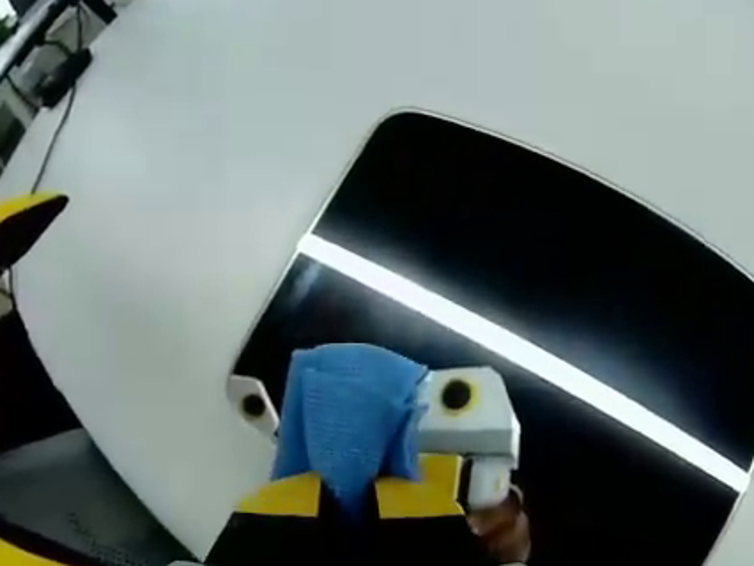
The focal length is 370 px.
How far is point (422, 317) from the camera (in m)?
0.136
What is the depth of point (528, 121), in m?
0.144
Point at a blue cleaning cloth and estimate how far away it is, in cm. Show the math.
Position in the image: (349, 416)
Edge pixels: (282, 419), (414, 439)
Span in the image = sqrt((414 - 282)^2 + (439 - 419)^2) = 134 px
Real span ≈ 4.1 cm
Depth = focal length * real span / span in the image = 370 * 4.1 / 134 = 11.3 cm
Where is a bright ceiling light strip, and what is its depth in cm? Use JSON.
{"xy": [337, 257], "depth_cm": 15.3}
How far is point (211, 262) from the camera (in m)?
0.181
